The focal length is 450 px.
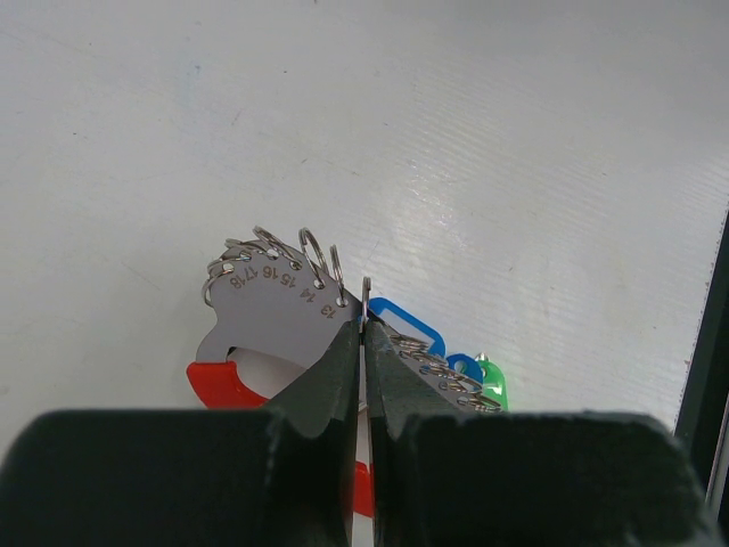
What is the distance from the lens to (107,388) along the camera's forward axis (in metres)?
0.20

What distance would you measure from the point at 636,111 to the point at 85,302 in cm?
30.9

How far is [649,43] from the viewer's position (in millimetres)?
261

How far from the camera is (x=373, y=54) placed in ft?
0.81

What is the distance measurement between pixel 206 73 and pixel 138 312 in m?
0.13

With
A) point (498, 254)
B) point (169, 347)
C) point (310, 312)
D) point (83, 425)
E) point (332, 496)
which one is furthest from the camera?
point (498, 254)

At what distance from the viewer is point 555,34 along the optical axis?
0.846 ft

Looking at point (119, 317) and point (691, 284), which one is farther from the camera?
point (691, 284)

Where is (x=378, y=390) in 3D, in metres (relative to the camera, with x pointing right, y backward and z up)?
(0.002, -0.089, -0.022)

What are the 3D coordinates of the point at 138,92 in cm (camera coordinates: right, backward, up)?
(-12.1, -23.3, 9.9)

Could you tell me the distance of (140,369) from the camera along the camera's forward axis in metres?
0.21

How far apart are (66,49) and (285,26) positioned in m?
0.12

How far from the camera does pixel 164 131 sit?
230 mm

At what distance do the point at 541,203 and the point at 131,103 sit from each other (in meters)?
0.22

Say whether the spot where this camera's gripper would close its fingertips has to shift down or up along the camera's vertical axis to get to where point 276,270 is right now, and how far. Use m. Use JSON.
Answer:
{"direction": "up", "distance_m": 0.021}

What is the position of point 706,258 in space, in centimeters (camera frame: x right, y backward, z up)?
(18.3, -23.7, 1.2)

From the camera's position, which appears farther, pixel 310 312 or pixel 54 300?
pixel 54 300

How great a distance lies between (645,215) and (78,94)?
1.012 feet

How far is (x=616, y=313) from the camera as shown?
0.23 meters

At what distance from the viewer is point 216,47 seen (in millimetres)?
242

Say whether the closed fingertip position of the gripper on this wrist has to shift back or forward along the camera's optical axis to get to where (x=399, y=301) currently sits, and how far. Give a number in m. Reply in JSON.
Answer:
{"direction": "forward", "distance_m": 0.072}

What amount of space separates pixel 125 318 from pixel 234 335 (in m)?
0.06

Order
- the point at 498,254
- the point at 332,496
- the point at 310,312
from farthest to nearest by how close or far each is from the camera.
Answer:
the point at 498,254 > the point at 310,312 > the point at 332,496

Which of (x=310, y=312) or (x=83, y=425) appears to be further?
(x=310, y=312)

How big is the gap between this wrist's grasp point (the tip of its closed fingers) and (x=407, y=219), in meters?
0.10

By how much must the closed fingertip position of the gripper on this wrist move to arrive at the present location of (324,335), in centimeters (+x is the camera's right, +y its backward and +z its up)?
(-1.5, -2.9, -0.5)

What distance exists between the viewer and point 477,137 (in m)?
0.24
